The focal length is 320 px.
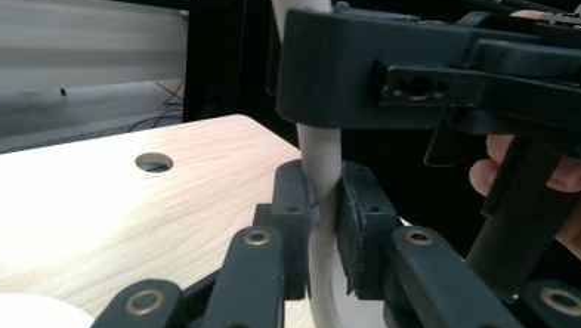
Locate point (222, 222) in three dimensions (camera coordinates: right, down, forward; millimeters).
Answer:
(-83, 72, 392)

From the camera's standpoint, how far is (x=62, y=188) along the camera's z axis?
363mm

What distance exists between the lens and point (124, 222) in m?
0.348

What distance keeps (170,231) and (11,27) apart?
1.261m

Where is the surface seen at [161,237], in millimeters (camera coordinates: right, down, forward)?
(-139, 79, 345)

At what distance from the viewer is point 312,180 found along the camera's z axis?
0.303 feet

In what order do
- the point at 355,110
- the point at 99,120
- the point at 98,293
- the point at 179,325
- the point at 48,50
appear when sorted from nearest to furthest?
1. the point at 179,325
2. the point at 355,110
3. the point at 98,293
4. the point at 48,50
5. the point at 99,120

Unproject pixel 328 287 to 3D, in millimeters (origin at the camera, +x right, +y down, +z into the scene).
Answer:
(13, 42, 107)

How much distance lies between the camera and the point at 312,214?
0.286ft

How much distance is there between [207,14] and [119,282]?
123.0 cm

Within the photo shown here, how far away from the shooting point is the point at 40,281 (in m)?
0.270

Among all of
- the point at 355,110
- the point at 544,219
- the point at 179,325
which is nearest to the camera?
the point at 179,325

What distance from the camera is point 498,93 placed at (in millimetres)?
80

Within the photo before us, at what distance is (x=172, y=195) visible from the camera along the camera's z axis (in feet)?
1.328

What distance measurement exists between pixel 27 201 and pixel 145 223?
0.396 ft

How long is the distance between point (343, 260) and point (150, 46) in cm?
173.1

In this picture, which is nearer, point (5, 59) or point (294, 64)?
point (294, 64)

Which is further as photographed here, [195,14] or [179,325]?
[195,14]

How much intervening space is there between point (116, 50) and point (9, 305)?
1471mm

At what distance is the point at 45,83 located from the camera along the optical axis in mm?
1291

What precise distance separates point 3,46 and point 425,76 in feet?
5.031

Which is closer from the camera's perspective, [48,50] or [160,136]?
[160,136]

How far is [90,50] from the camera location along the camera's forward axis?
1359mm
